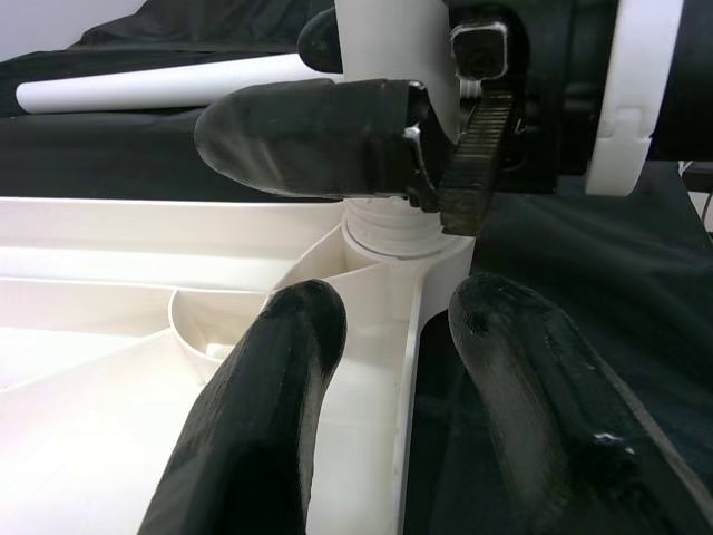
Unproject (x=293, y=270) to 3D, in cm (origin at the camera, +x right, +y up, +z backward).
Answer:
(-2.7, -0.2, -18.1)

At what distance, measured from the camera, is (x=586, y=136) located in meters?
0.100

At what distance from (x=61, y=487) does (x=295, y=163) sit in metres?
0.131

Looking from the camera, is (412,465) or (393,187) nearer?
(393,187)

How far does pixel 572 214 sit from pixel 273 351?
0.210 metres

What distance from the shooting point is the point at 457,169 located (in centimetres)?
9.3

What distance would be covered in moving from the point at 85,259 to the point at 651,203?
0.964 feet

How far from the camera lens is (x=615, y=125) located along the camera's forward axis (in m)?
0.094

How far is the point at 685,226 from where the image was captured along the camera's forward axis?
22.2cm

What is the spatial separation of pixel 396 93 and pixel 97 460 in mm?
149

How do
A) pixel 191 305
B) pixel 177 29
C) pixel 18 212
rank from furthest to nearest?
pixel 177 29, pixel 18 212, pixel 191 305

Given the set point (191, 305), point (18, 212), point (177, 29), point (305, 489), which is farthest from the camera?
point (177, 29)

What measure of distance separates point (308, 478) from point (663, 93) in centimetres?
9.6

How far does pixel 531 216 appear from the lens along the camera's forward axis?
23.6 cm

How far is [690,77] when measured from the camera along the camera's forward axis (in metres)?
0.087

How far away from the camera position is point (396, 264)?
0.174 m

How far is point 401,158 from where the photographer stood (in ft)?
0.322

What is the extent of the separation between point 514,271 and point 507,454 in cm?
14.9

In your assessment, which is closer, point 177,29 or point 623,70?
point 623,70

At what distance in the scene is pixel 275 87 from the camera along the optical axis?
0.354 feet

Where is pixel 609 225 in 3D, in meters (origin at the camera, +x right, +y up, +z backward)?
(0.124, 0.020, -0.226)

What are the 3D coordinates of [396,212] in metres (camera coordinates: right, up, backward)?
(0.013, 0.020, -0.168)

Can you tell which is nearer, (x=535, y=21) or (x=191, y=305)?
(x=535, y=21)
